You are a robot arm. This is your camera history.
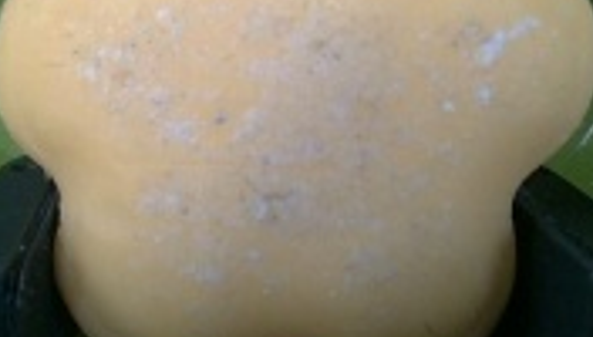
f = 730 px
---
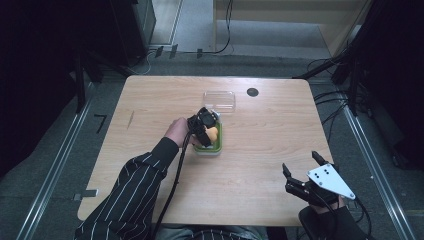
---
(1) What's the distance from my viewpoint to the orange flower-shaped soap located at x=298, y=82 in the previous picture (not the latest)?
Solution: 6.1 centimetres.
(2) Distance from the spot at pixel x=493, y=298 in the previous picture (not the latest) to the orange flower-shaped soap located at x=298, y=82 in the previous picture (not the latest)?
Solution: 2.9 centimetres.
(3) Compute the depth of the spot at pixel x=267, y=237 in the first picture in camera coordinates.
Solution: 6.2 centimetres.
